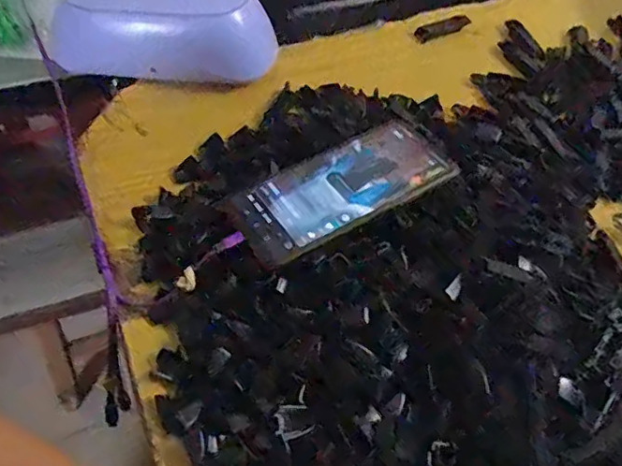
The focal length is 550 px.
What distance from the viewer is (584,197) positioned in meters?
0.45

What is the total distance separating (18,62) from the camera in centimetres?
53.5

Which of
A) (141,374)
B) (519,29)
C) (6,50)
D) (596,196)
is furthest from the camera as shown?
(519,29)

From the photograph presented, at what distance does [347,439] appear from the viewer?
1.033 ft

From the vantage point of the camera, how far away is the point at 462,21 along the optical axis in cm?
59.5

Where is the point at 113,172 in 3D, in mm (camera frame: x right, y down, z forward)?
(-165, -50, 458)

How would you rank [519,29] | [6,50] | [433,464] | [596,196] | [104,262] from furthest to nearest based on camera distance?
[519,29] → [6,50] → [596,196] → [104,262] → [433,464]

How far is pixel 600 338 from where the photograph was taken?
35.5 centimetres

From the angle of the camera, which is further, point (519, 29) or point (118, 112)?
point (519, 29)

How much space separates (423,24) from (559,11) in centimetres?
16.2

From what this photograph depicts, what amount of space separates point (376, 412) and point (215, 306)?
0.409ft

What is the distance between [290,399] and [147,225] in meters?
0.18

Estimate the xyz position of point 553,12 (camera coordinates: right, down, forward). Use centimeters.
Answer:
(26.9, -24.6, 61.4)

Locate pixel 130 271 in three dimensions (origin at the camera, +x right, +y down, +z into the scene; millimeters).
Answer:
(-129, 28, 393)

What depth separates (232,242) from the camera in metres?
0.38

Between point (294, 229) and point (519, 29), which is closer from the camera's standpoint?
point (294, 229)

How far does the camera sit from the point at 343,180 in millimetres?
408

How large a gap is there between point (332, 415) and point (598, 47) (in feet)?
1.60

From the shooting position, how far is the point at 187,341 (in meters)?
0.36

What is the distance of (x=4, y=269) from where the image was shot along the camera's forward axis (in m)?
0.70

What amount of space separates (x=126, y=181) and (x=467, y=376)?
30.7 cm

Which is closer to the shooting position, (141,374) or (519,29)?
(141,374)

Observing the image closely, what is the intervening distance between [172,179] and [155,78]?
0.12 meters
